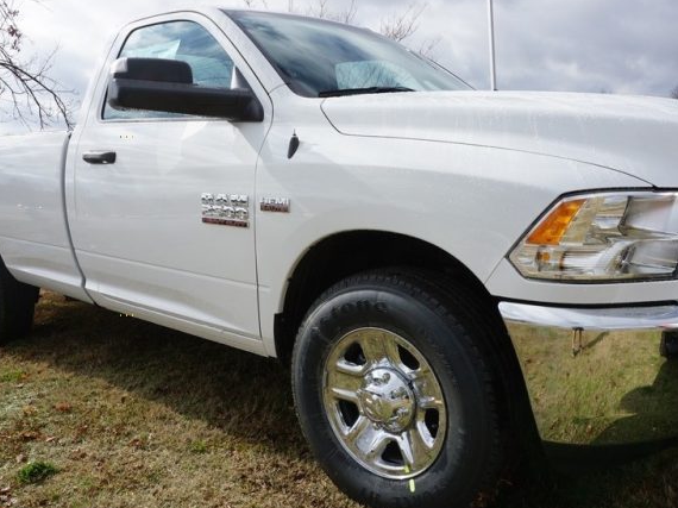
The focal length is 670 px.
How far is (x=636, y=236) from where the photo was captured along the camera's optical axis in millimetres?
1915

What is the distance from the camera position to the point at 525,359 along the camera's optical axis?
201 cm

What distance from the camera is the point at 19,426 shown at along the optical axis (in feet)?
11.5

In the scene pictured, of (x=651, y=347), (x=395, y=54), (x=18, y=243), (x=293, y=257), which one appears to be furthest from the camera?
(x=18, y=243)

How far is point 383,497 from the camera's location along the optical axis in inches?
95.3

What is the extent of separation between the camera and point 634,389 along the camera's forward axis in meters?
1.93

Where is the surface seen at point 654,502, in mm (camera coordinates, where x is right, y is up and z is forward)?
(1201, -945, 2515)

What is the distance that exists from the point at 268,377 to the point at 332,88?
185 cm

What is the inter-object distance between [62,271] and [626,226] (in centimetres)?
317

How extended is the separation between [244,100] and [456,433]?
150 cm

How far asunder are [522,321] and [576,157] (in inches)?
20.2

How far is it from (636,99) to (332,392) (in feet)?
4.98

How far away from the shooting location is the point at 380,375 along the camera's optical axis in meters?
2.36

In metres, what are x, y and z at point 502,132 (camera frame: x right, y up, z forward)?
(0.52, 0.39, 2.12)

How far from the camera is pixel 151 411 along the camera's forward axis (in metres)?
3.60

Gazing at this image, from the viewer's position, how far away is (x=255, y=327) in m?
2.81

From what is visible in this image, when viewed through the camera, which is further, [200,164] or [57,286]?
[57,286]

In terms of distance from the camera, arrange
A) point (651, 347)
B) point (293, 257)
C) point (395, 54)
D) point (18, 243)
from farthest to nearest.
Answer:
point (18, 243)
point (395, 54)
point (293, 257)
point (651, 347)

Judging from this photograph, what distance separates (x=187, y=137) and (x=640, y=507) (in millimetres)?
2370

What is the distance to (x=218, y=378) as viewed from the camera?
3974mm

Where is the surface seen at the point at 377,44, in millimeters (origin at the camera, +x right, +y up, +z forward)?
(207, 1117, 3575)

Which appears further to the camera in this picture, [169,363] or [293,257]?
[169,363]

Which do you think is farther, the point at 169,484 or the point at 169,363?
the point at 169,363
